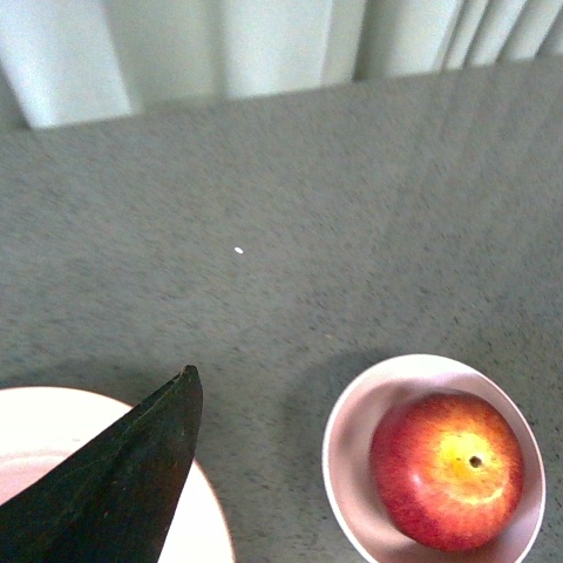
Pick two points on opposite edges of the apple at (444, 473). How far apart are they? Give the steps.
True size ≈ 7.5 cm
Opposite edges: (378, 495), (520, 448)
Size in pixels = √((520 − 378)² + (495 − 448)²) = 150 px
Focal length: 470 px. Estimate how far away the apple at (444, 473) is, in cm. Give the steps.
Depth = focal length × true size / size in pixels = 470 × 7.5 / 150 = 23.5 cm
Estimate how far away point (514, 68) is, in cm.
57.4
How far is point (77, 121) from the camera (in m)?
0.409
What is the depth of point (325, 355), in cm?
31.8
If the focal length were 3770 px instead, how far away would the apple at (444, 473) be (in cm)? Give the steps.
Depth = focal length × true size / size in pixels = 3770 × 7.5 / 150 = 188.5 cm
